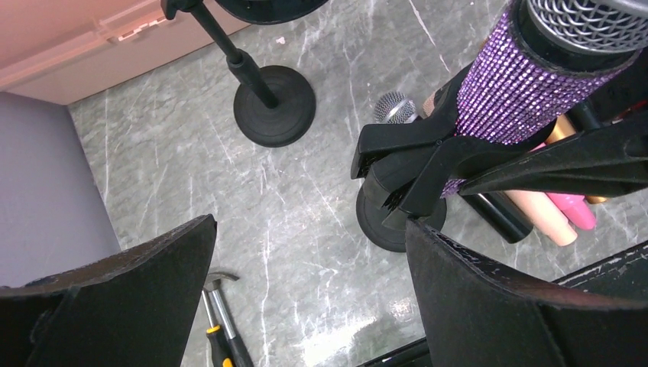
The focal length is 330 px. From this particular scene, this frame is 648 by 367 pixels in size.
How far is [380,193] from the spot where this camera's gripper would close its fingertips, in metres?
0.049

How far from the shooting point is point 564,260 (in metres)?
0.397

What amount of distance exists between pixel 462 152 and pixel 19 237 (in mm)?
453

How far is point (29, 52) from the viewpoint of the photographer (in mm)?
350

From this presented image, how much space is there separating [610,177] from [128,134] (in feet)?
1.710

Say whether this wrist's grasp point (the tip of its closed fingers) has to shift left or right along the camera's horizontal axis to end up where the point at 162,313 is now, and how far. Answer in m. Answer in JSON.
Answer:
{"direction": "left", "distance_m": 0.043}

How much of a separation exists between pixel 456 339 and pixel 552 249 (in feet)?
1.289

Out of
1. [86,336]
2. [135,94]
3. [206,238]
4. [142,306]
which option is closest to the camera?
[86,336]

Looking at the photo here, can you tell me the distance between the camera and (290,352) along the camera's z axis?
42.2cm

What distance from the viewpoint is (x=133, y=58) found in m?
0.417

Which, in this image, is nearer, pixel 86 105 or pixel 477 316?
pixel 477 316

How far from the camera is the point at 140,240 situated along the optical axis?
0.453m

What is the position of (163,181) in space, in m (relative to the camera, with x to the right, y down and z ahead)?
(-0.222, -0.006, 0.456)

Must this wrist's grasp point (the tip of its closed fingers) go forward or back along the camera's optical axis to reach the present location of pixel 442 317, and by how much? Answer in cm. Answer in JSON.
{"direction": "back", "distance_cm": 4.7}

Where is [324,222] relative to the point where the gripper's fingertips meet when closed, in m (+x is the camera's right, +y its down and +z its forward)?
(0.008, 0.031, 0.280)

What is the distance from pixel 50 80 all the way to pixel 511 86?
1.629 ft

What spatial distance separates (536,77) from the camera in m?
0.120

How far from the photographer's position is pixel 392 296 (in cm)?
41.4

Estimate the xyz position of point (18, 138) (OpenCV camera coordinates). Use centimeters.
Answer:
(-37.6, -5.8, 40.2)

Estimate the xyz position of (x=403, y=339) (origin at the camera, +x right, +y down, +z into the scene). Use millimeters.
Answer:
(101, 191, 409)

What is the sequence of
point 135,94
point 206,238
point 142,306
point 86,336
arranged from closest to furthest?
point 86,336 → point 142,306 → point 206,238 → point 135,94

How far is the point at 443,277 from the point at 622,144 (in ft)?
0.298

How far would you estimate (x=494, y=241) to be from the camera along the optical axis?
1.335ft

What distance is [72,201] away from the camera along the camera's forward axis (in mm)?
437

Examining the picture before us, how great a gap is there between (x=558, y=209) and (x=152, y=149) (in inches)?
20.77

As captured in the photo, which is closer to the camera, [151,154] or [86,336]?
[86,336]

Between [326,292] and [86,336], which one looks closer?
[86,336]
